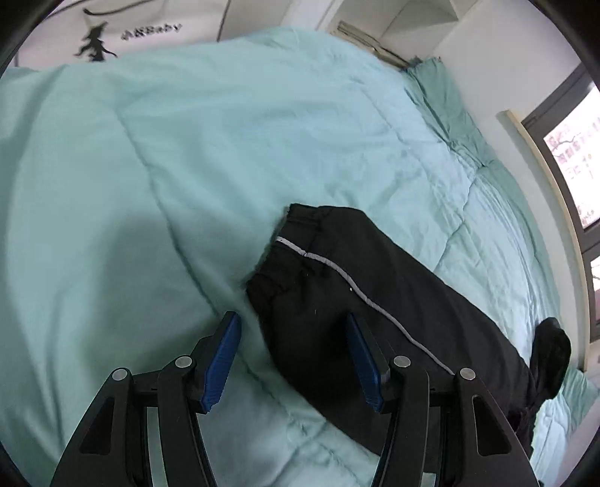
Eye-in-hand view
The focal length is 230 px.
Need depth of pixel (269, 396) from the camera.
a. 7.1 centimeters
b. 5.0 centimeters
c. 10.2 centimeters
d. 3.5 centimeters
c
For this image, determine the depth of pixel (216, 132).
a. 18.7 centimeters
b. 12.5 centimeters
b
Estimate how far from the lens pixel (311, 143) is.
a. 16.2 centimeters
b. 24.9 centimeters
a
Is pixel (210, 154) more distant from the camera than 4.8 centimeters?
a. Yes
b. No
a
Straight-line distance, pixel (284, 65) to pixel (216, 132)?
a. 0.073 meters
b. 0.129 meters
b
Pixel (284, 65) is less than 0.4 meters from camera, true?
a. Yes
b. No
a
